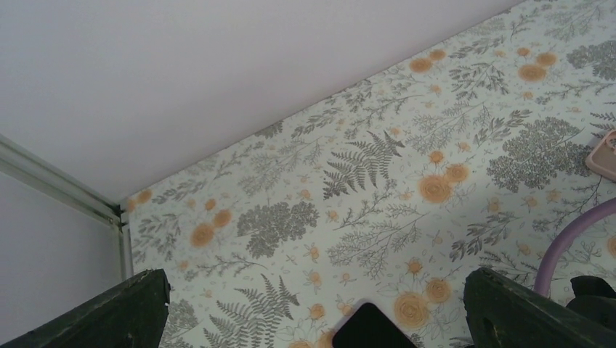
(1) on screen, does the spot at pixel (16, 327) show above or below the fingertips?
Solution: The spot at pixel (16, 327) appears below the fingertips in the photo.
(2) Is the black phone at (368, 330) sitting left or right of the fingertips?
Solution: To center on the black phone at (368, 330), the arm must translate right.
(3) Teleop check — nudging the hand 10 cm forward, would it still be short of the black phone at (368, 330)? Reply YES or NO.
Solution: YES.
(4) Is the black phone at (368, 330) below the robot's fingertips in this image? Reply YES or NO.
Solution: YES.
